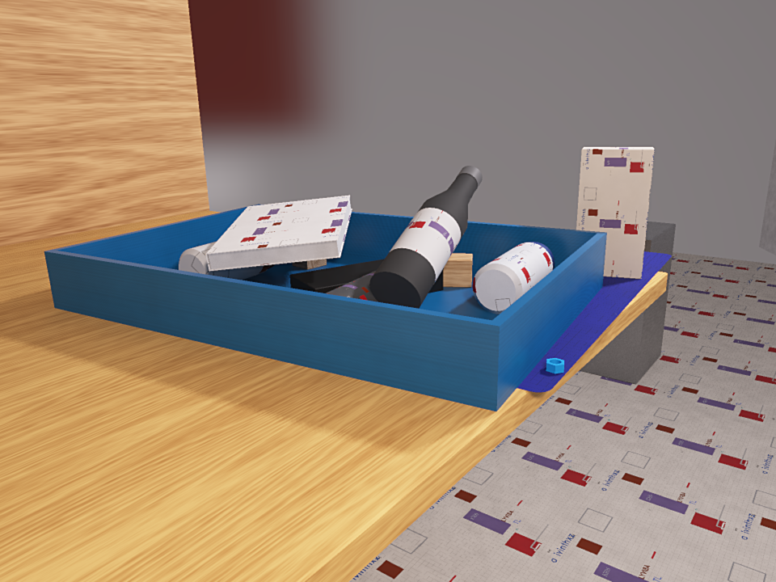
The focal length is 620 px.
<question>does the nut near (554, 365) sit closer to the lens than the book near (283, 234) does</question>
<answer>yes</answer>
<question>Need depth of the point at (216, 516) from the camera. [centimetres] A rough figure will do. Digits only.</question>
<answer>39</answer>
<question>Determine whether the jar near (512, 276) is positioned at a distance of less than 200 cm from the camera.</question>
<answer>yes</answer>
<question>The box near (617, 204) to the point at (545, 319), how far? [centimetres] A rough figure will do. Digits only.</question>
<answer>33</answer>
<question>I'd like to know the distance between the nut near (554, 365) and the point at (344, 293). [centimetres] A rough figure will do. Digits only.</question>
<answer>22</answer>
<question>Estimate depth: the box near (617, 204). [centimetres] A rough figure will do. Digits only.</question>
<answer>86</answer>
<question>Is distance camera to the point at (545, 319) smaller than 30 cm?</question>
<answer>no</answer>
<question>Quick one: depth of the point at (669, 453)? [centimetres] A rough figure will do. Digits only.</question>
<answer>215</answer>
